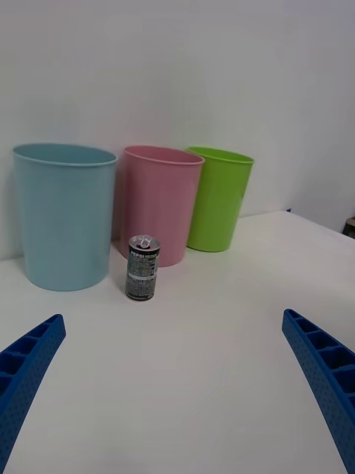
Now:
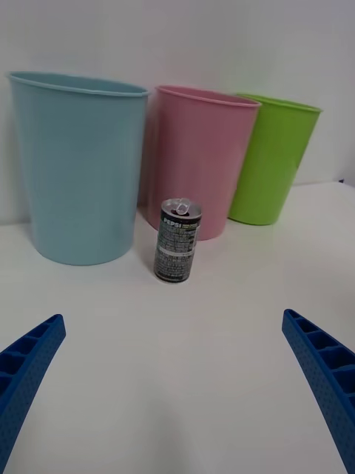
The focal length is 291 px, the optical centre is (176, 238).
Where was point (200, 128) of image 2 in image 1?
[158, 181]
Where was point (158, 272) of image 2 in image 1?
[128, 293]
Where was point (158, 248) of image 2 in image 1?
[128, 274]
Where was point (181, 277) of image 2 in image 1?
[147, 296]
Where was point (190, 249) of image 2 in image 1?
[152, 274]
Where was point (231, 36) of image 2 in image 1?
[181, 107]
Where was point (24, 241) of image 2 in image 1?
[17, 273]
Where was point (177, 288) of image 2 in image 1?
[144, 305]
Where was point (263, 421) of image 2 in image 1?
[201, 391]
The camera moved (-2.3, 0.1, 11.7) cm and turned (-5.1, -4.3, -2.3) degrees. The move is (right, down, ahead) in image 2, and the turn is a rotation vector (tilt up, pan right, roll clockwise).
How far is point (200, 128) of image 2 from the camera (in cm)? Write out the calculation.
In image 1: (158, 181)
Lens distortion: small
With the camera's turn undone = (158, 181) rotated by (5.1, 4.3, 2.3) degrees = (183, 153)
Shift in y = 153 - 128 = 25 px
Pixels from centre = 153 - 238 = -85 px
Depth = (focal length · move down - pixels from centre · move ahead) / shift = (291 · 0.1 - (-85) · 11.7) / 25 = (29.1 - (-994.5)) / 25 = 1023.6 / 25 = 40.9 cm
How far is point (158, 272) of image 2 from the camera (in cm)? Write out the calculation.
In image 1: (128, 293)
Lens distortion: small
With the camera's turn undone = (128, 293) rotated by (5.1, 4.3, 2.3) degrees = (149, 265)
Shift in x = 149 - 158 = -9 px, too small to triangulate
Depth ≈ 39.4 cm
